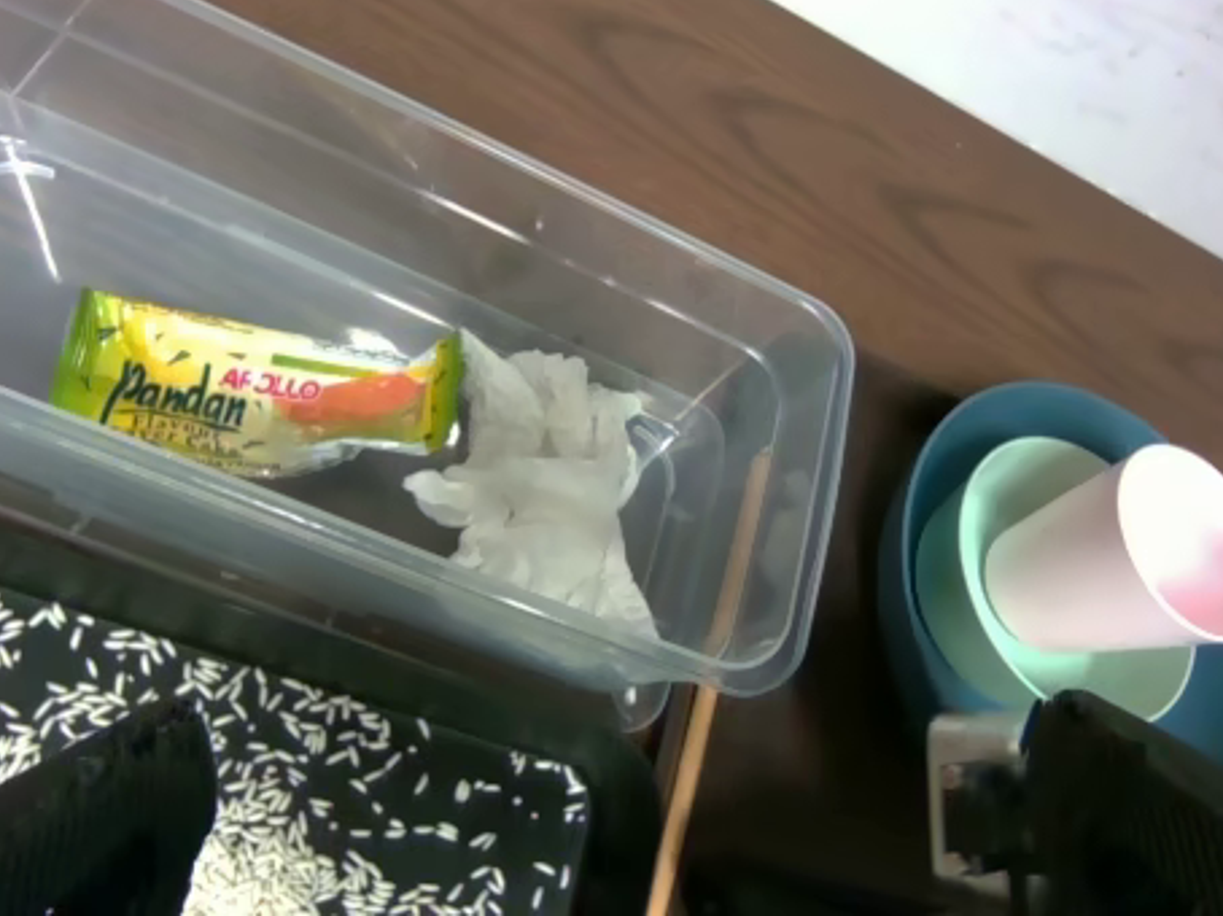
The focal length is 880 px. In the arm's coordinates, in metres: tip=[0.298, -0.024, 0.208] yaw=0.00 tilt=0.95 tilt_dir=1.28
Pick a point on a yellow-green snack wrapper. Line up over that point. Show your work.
Yellow-green snack wrapper: pixel (259, 389)
Spot straight below the gripper: (362, 805)
Offset right in the image ≈ -0.053 m
Offset up in the image ≈ 0.133 m
Image right, in the arm's axes = (cos(yaw), sin(yaw)) = (cos(0.00), sin(0.00)) = (1.000, 0.000)
Image up, in the arm's axes = (-sin(yaw), cos(yaw)) = (0.000, 1.000)
Move = offset right × image right + offset up × image up = -0.053 × (1.000, 0.000) + 0.133 × (0.000, 1.000) = (-0.053, 0.133) m
Target = tip + move = (0.298, -0.024) + (-0.053, 0.133) = (0.245, 0.109) m
Distance to move = √((-0.053)² + 0.133²) = 0.143 m
Lined up before moving (within 0.02 m)? 0.143 ≥ 0.02, so no
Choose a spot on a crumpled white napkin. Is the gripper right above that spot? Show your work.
Crumpled white napkin: pixel (540, 486)
Spot straight below the gripper: (362, 805)
Offset right in the image ≈ 0.041 m
Offset up in the image ≈ 0.099 m
Image right, in the arm's axes = (cos(yaw), sin(yaw)) = (cos(0.00), sin(0.00)) = (1.000, 0.000)
Image up, in the arm's axes = (-sin(yaw), cos(yaw)) = (0.000, 1.000)
Move = offset right × image right + offset up × image up = 0.041 × (1.000, 0.000) + 0.099 × (0.000, 1.000) = (0.041, 0.099) m
Target = tip + move = (0.298, -0.024) + (0.041, 0.099) = (0.339, 0.075) m
Distance to move = √(0.041² + 0.099²) = 0.107 m
Lined up (within 0.02 m)? 0.107 ≥ 0.02, so no
